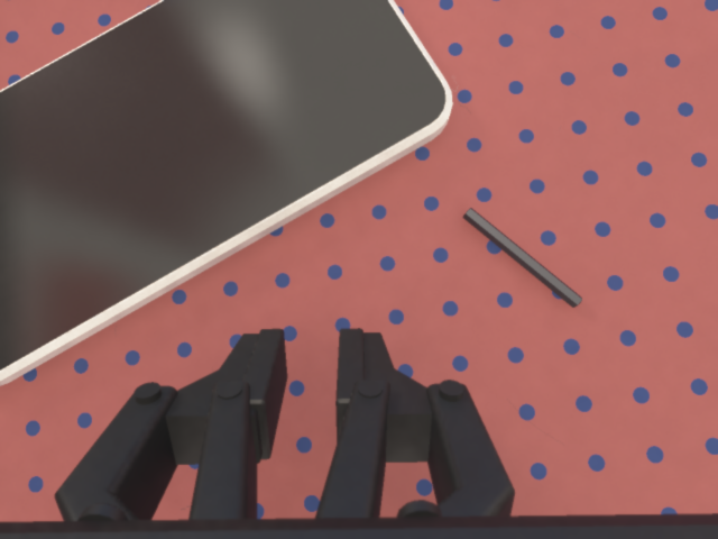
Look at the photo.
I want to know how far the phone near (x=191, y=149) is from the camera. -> ~12.3 cm
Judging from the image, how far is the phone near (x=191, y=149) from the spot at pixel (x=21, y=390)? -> ~8.3 cm
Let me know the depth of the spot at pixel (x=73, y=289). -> ~12.0 cm
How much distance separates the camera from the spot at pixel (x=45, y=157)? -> ~12.5 cm
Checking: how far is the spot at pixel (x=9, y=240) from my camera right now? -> ~12.2 cm
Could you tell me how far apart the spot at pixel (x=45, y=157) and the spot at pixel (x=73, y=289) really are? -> ~3.9 cm
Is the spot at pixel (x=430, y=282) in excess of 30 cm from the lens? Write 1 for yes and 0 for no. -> 0
